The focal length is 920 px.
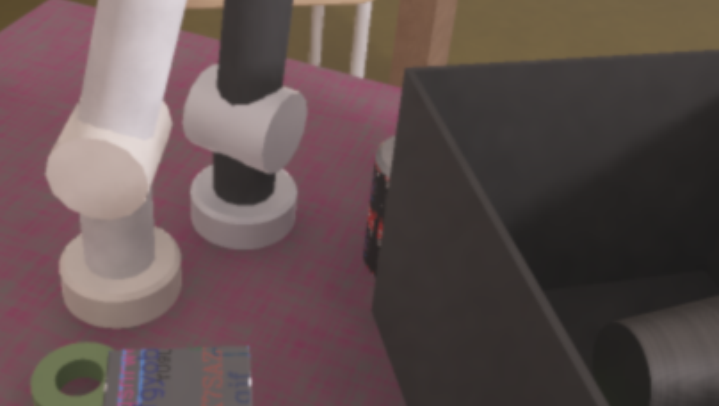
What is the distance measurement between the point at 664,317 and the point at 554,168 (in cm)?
15.0

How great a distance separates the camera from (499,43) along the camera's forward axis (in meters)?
2.567

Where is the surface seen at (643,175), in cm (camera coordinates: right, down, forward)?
(21.5, -2.1, 70.1)

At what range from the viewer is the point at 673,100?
2.167 ft

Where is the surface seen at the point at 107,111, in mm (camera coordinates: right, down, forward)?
(-161, -59, 585)

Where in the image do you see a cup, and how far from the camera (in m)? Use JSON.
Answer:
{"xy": [705, 365], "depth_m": 0.542}

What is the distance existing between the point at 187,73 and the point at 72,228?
26.5cm

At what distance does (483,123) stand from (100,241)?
0.924 ft

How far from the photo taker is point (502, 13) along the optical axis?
2717 mm

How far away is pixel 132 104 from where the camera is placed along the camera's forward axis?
0.582m

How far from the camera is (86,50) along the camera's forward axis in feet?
3.247

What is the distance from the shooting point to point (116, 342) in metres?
0.676

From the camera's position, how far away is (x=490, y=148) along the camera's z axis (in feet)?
2.114

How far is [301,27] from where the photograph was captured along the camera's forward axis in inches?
99.86
